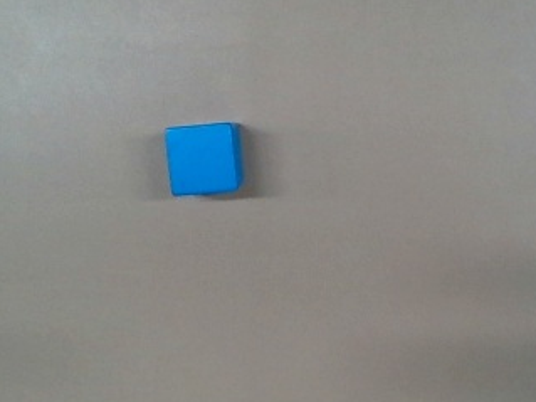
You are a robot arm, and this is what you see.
width of the blue block at [200, 152] in scene: 2.1 inches
